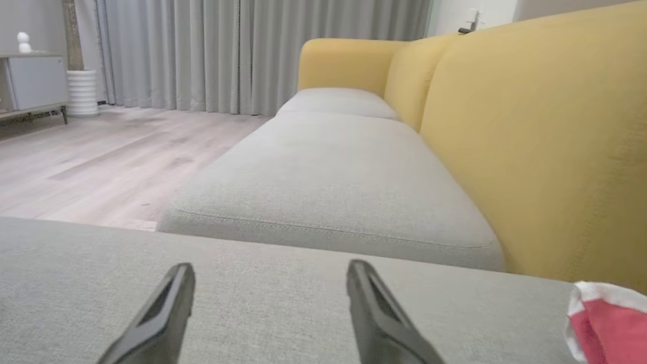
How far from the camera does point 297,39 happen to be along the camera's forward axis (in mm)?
3521

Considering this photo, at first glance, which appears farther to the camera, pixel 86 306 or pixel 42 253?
pixel 42 253

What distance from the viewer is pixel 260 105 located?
3663 mm

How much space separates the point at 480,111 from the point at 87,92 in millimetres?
3060

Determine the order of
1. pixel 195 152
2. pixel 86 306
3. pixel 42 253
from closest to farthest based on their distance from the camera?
pixel 86 306, pixel 42 253, pixel 195 152

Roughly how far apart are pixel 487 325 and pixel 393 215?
29.8cm

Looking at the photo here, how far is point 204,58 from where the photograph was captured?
3.56 m

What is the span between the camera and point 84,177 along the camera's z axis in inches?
64.27

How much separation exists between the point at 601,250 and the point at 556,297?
0.661ft

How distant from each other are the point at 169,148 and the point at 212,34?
167.6cm

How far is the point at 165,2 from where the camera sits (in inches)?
135.50

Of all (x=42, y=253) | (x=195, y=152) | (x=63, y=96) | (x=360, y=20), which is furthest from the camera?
(x=360, y=20)

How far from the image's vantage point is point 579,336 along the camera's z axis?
247 millimetres

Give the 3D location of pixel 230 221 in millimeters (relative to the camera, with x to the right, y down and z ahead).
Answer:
(-143, 59, 569)

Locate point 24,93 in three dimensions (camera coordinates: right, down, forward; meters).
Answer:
(-1.894, -0.582, 2.233)

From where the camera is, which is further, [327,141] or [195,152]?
[195,152]

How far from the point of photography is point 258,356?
229mm

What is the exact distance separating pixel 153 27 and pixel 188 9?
0.36 metres

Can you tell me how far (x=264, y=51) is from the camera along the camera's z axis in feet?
11.63

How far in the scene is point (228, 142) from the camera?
249.1 centimetres

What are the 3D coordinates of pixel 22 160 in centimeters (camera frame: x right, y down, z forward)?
(-156.0, -13.1, 178.4)

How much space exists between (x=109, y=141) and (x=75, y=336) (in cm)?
244.2

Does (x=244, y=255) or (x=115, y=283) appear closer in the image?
(x=115, y=283)
